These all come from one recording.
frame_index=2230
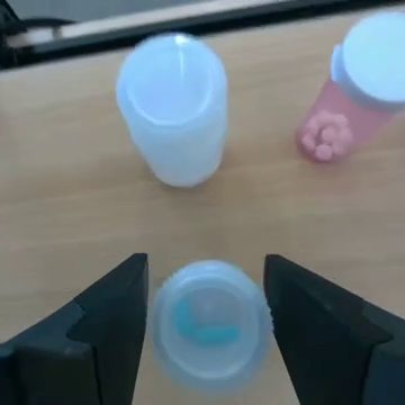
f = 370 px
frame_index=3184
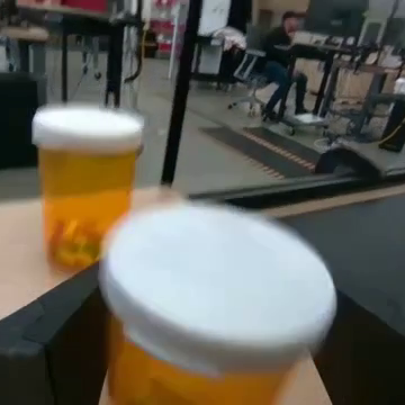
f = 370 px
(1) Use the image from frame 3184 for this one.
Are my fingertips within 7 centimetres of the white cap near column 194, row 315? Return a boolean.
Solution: true
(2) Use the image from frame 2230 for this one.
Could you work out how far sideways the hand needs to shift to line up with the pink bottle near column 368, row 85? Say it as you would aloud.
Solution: right four centimetres
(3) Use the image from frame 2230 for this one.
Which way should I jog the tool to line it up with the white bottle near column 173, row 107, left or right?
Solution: left
